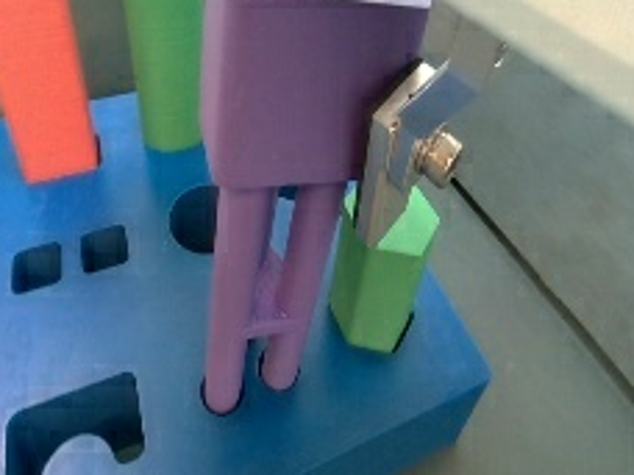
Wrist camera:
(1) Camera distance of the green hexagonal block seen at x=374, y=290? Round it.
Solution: Roughly 19 cm.
